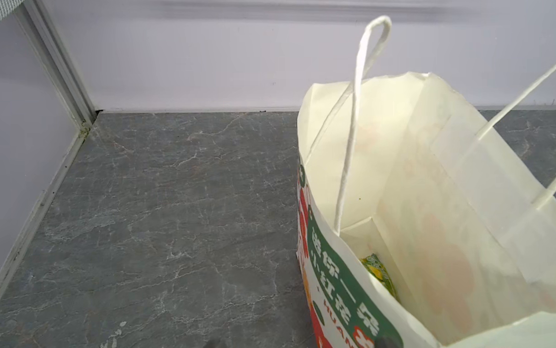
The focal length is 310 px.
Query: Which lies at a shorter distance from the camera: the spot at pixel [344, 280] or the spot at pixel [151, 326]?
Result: spot at pixel [344, 280]
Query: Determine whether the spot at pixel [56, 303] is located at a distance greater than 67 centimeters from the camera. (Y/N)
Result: N
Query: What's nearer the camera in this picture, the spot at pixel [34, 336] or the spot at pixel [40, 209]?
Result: spot at pixel [34, 336]
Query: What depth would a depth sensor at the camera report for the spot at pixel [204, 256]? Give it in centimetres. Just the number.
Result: 45.5
